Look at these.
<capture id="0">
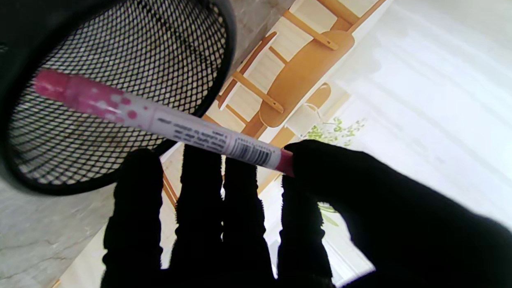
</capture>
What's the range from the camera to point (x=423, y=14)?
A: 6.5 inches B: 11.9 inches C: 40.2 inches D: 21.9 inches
B
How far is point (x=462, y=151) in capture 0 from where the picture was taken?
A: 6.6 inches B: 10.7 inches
B
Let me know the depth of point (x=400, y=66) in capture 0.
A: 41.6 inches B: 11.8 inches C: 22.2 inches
B
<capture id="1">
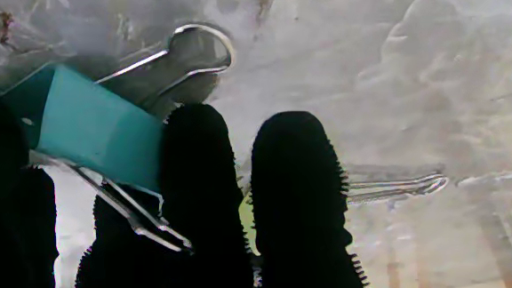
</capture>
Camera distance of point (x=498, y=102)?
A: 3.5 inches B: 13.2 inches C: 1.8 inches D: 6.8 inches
D
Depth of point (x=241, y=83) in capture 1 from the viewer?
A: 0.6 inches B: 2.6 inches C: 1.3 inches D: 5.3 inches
D
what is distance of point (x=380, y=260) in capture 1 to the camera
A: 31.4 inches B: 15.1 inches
B
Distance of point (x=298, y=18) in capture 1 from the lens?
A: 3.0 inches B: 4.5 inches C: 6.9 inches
B
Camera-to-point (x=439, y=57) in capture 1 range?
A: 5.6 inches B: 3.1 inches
A
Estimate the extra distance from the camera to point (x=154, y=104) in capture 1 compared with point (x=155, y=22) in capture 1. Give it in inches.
1.1 inches
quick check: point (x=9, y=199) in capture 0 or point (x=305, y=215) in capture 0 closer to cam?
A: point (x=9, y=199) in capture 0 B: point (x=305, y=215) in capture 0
B
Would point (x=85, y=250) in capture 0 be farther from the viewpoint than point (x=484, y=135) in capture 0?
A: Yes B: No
A
